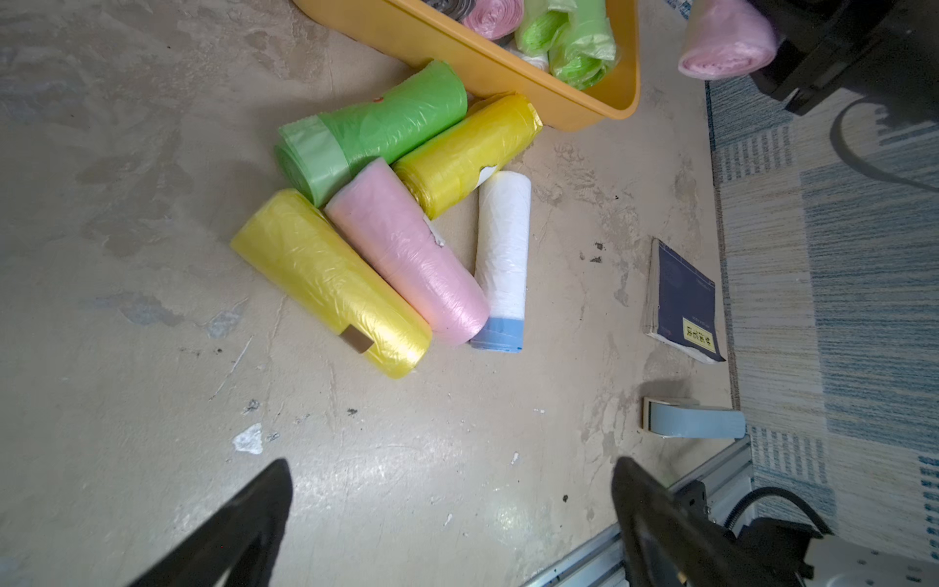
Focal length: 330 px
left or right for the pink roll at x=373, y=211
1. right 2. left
2.

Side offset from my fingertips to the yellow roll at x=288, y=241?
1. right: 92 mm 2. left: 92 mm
2.

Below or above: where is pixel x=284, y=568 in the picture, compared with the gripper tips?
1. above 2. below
2.

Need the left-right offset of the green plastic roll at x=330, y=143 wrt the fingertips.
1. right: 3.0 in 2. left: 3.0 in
2.

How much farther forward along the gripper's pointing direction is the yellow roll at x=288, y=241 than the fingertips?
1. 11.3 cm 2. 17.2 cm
1.

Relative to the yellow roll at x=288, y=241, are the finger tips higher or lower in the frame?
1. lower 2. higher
1.

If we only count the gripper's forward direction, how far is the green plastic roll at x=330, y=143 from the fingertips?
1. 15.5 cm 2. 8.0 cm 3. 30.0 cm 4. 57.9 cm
1.

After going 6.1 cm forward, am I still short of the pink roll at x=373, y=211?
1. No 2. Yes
2.

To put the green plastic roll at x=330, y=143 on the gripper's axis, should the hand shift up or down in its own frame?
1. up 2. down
1.

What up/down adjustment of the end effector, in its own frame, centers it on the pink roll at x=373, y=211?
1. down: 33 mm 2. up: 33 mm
2.

